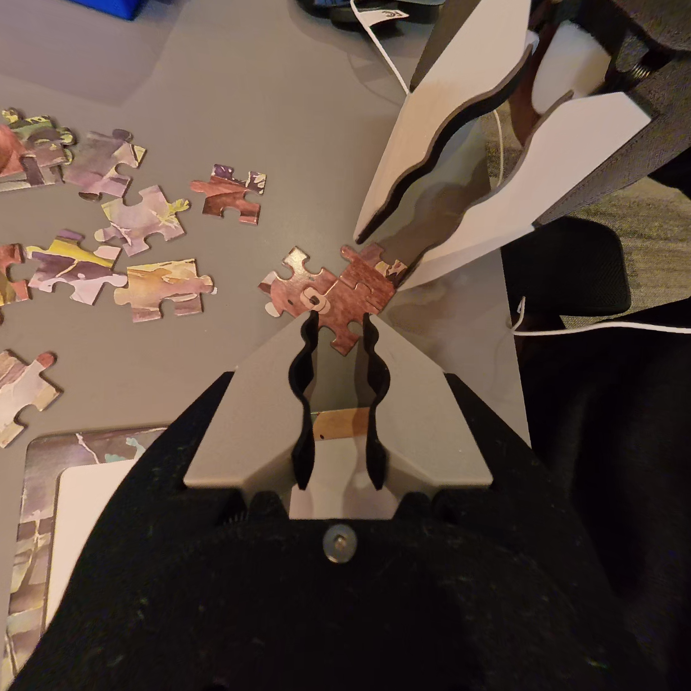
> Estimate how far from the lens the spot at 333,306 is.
Relative to the camera, the spot at 333,306 sits at a depth of 16.7 centimetres.
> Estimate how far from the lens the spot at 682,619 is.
Relative to the camera, the spot at 682,619 sits at a depth of 11.9 centimetres.
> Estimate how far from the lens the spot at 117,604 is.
Relative to the camera, the spot at 117,604 sits at a depth of 4.4 centimetres.
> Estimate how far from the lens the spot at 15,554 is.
Relative to the camera, the spot at 15,554 sits at a depth of 12.4 centimetres.
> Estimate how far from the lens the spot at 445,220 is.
Relative to the camera, the spot at 445,220 sits at a depth of 19.0 centimetres.
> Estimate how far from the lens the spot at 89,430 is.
Relative to the camera, the spot at 89,430 sits at a depth of 13.8 centimetres.
